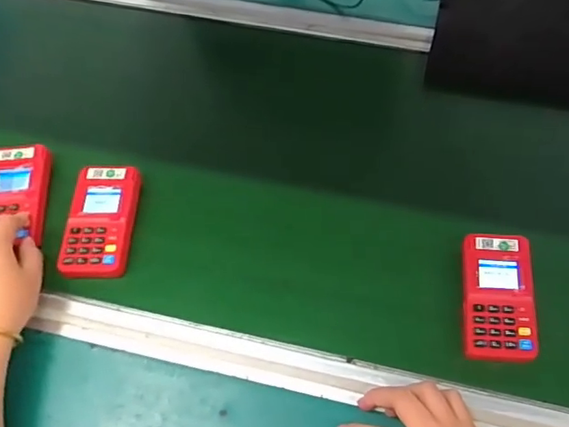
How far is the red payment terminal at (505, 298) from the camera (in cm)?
50.8
